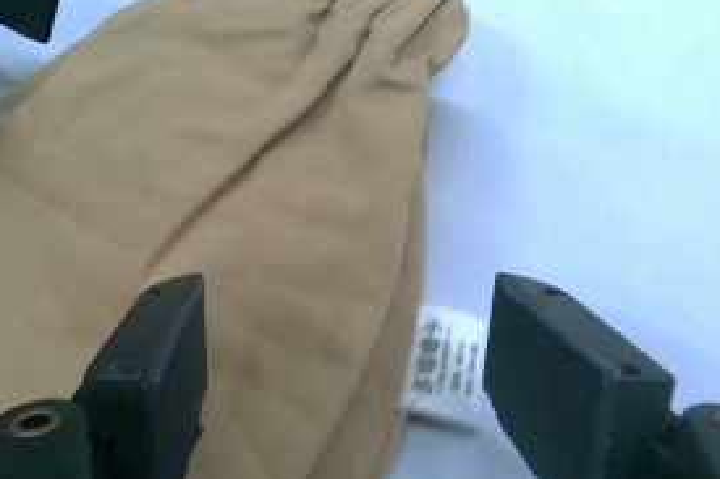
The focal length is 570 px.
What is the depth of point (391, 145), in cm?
15.1
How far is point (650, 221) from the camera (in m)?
0.141
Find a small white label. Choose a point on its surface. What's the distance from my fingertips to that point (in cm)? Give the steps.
Where the fingertips would meet: at (339, 317), depth: about 11.2 cm
Small white label: at (446, 370), depth: about 12.7 cm
Forward = object depth - fingertip depth = 12.7 - 11.2 = 1.5 cm
Right of the fingertips: about 2.5 cm
Down from the fingertips: about 1.3 cm
Straight-line distance = sqrt(forward^2 + right^2 + down^2) = sqrt(1.5^2 + 2.5^2 + 1.3^2) = 3.2 cm
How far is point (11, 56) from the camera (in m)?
0.230
